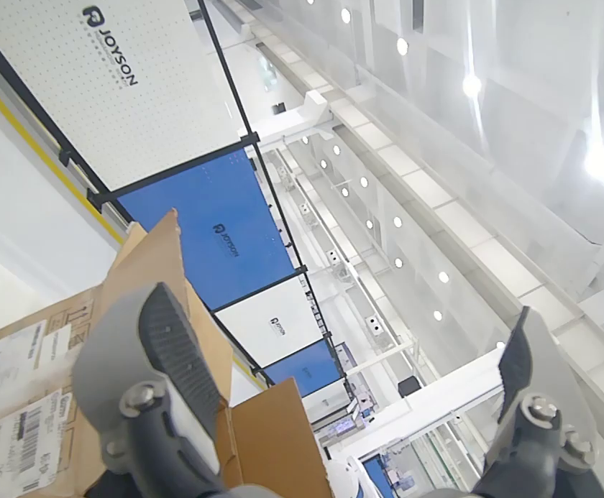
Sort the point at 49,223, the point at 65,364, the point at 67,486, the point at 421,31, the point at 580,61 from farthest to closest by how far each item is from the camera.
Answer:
the point at 421,31
the point at 580,61
the point at 49,223
the point at 65,364
the point at 67,486

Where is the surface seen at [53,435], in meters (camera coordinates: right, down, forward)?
(-0.188, 0.140, 0.257)

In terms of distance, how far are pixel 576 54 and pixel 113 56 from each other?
4.369m

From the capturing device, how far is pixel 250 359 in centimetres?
438.5

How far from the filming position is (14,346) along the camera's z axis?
0.356 m

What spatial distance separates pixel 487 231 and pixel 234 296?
4291 millimetres

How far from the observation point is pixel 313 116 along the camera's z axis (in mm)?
7827

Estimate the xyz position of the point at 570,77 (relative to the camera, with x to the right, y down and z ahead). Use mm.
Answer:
(3005, -1973, 3633)

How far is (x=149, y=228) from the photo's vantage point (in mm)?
2785

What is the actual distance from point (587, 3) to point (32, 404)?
16.479ft

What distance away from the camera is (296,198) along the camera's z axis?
8452 millimetres

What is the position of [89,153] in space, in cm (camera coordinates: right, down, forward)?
(-131.6, -58.7, 233.5)

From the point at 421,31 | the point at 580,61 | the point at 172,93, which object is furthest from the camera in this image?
the point at 421,31

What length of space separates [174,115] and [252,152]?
1.886 feet

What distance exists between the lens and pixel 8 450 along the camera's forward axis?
0.259 meters

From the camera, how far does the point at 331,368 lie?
16.664 feet

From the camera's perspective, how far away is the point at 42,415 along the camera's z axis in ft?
0.901

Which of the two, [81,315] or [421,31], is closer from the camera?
[81,315]

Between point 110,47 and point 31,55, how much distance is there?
1.257 ft

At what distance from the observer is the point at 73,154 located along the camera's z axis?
2307mm

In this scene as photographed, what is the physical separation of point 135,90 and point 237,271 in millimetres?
1693

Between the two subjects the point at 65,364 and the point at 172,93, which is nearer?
the point at 65,364

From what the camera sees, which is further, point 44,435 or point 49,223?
point 49,223
